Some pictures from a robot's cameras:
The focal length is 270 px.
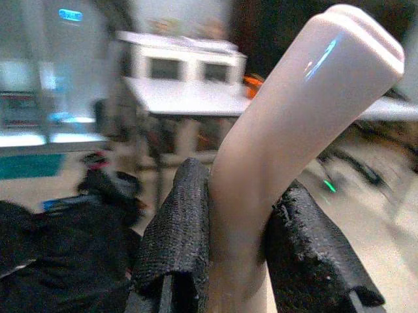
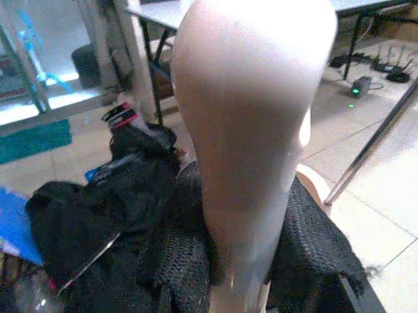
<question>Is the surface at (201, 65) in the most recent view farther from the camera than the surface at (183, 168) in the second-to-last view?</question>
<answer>nope</answer>
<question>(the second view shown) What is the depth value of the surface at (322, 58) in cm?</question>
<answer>6.0 cm</answer>
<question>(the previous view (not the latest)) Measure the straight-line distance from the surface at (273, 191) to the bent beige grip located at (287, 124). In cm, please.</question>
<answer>1.8 cm</answer>
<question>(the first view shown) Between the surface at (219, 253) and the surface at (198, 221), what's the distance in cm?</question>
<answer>2.3 cm</answer>
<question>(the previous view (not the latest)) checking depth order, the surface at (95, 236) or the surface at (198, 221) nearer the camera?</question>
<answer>the surface at (198, 221)</answer>
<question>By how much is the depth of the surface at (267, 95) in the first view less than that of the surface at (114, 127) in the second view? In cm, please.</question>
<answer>94.7 cm</answer>
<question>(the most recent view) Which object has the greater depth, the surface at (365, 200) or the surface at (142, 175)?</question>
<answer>the surface at (365, 200)</answer>
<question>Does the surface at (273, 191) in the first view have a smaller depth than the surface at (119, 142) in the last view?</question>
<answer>yep</answer>
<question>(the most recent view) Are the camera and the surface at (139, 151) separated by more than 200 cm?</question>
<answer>nope</answer>
